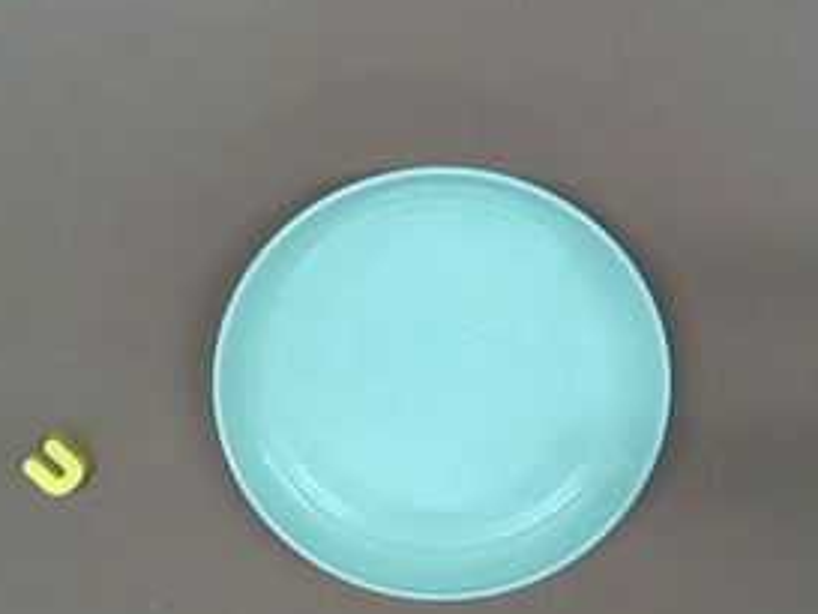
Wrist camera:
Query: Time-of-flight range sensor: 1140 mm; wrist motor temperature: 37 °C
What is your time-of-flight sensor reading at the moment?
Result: My time-of-flight range sensor reads 1140 mm.
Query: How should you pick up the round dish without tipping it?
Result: I should grip it firmly by the rim and keep it level while lifting slowly.
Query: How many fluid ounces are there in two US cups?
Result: 16 fluid ounces
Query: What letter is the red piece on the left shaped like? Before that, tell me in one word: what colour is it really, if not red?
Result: Yellow
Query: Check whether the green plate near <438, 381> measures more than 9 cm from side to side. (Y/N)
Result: Y
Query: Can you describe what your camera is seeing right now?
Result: I'm looking down at a plain brownish-grey surface with an empty, round, pale turquoise plate on it. Off to the left of the plate lies a little yellow piece shaped like a letter U.
